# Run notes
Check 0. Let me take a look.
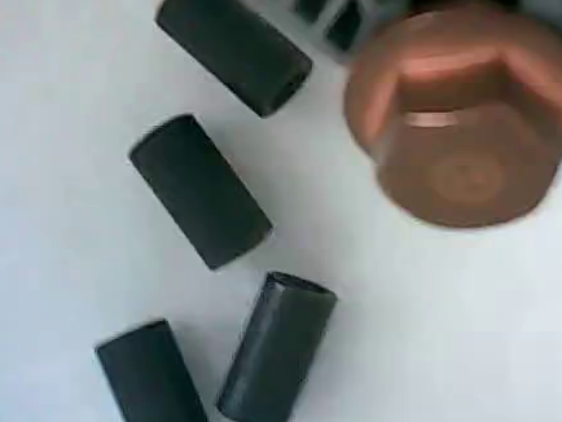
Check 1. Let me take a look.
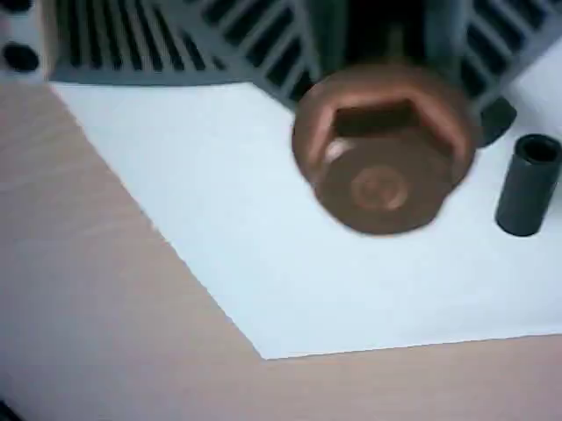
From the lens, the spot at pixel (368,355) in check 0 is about 11.6 inches away.
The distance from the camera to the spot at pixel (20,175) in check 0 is 10.8 inches.
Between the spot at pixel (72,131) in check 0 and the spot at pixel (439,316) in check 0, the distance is 7.8 inches.
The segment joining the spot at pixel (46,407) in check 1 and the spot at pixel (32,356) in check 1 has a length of 1.0 inches.
